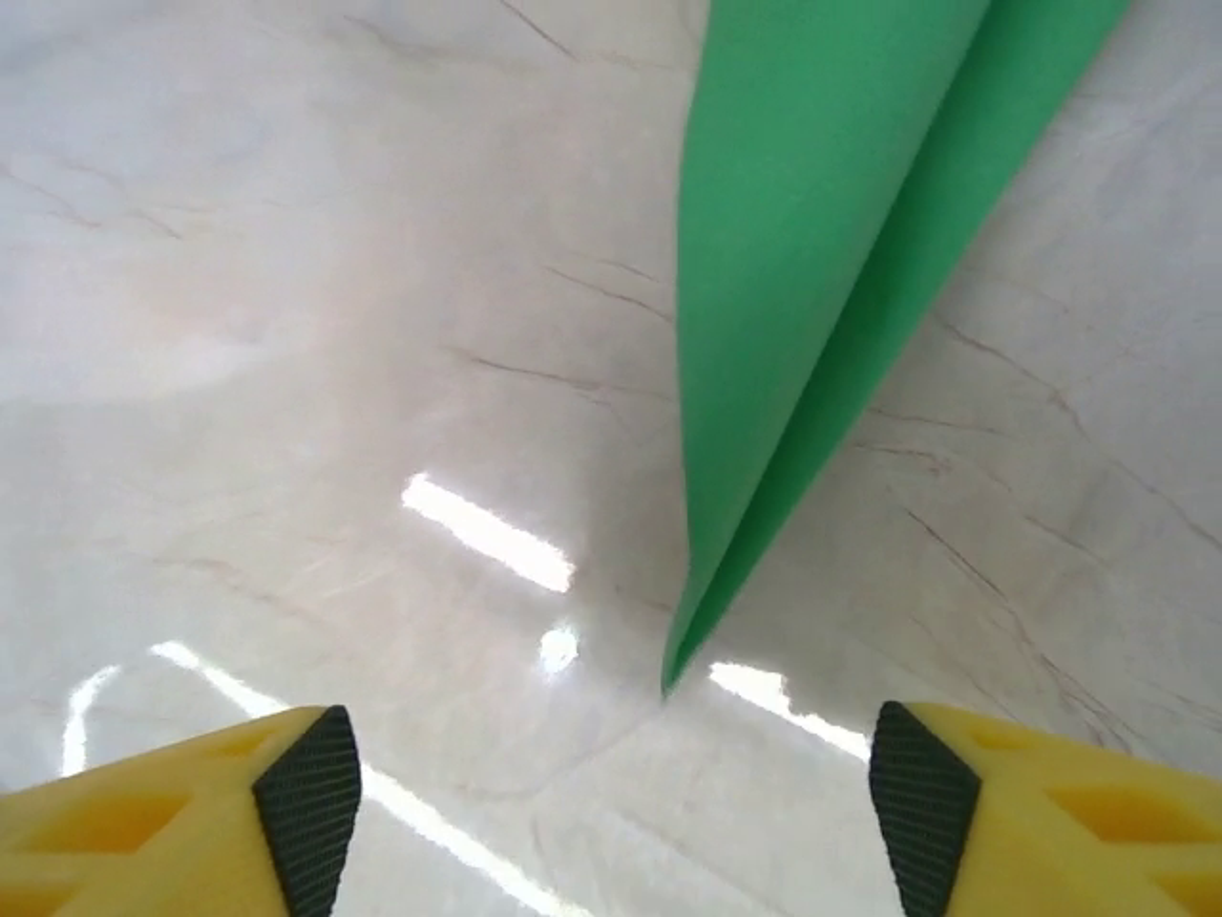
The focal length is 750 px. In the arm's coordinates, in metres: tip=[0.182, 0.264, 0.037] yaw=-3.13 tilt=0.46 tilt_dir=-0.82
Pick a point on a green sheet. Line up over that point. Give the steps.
Green sheet: pixel (860, 128)
Where the gripper would land: (670, 658)
Gap right in the image ≈ 0.027 m
Gap up in the image ≈ 0.076 m
Image right, in the arm's axes = (cos(yaw), sin(yaw)) = (cos(-3.13), sin(-3.13)) = (-1.000, -0.012)
Image up, in the arm's axes = (-sin(yaw), cos(yaw)) = (0.012, -1.000)
Move = gap right × image right + gap up × image up = 0.027 × (-1.000, -0.012) + 0.076 × (0.012, -1.000) = (-0.026, -0.076) m
Target = tip + move = (0.182, 0.264) + (-0.026, -0.076) = (0.156, 0.188) m
Length of the move = √((-0.026)² + (-0.076)²) = 0.080 m
Lined up to begin with (within 0.02 m)? 0.080 ≥ 0.02, so no
